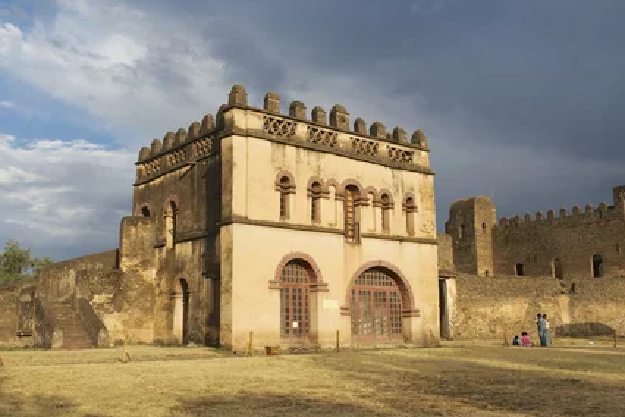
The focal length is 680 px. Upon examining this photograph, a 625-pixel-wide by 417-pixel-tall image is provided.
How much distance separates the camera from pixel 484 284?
113 feet

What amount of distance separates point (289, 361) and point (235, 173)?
684 centimetres

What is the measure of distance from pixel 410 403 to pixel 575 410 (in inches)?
90.3

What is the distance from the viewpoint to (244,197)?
21.6 meters

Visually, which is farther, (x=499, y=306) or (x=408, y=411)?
(x=499, y=306)

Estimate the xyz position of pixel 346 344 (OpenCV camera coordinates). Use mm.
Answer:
(1205, 4771, 23897)

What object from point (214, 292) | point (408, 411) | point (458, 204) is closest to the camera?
point (408, 411)

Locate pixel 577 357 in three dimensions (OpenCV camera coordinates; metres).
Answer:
(7.37, 4.15, 19.15)

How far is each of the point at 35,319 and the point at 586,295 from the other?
94.0ft

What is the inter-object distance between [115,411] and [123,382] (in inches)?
123

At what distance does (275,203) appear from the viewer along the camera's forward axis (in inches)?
888

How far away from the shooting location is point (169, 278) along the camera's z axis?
81.6 feet

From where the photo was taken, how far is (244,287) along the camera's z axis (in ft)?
69.7

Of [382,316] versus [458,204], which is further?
[458,204]

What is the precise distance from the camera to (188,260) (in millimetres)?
23981

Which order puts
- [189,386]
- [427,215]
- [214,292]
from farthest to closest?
1. [427,215]
2. [214,292]
3. [189,386]

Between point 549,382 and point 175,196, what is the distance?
1622 cm

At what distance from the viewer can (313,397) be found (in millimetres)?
10747

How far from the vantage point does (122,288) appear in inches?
965

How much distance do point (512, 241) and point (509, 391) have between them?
1789 inches

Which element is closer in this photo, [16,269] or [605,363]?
[605,363]

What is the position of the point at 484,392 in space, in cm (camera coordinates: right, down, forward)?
(289, 309, 1149)

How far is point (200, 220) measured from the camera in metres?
23.8
